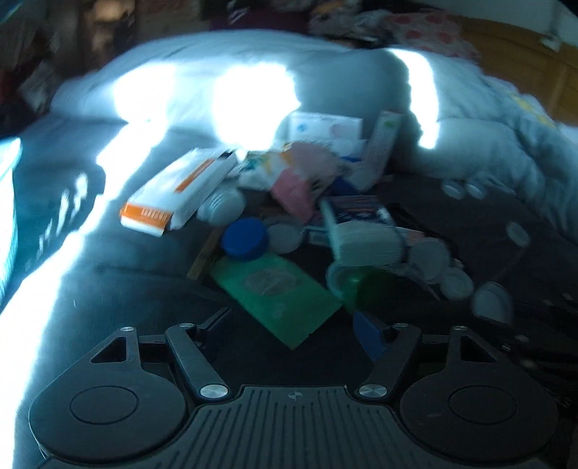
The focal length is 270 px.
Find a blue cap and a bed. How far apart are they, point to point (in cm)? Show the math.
Blue cap: pixel (245, 239), depth ≈ 21.2 cm
Bed: pixel (108, 289), depth ≈ 17.0 cm
Difference in the image plane ≈ 10.9 cm
Depth difference = 21.2 − 17.0 = 4.2 cm
Total distance = √(difference in the image plane² + depth difference²) = √(10.9² + 4.2²) = 11.7 cm
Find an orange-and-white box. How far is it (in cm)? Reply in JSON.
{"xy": [173, 195], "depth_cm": 23.2}
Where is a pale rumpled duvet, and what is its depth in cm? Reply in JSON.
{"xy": [470, 152], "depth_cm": 36.2}
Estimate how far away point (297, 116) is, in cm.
35.9
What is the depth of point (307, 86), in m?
0.372
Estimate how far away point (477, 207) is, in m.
0.310
